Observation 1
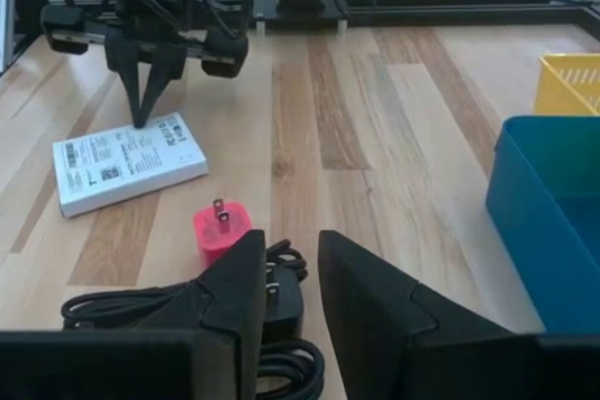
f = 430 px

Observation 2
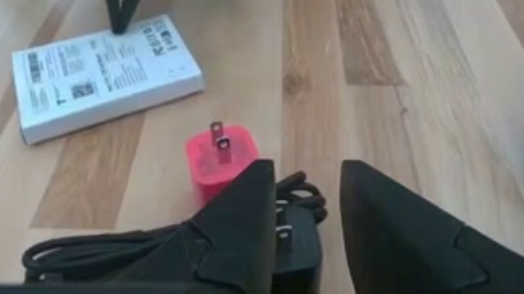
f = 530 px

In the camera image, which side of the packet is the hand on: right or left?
right
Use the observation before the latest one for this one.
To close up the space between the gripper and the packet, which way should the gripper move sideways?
left
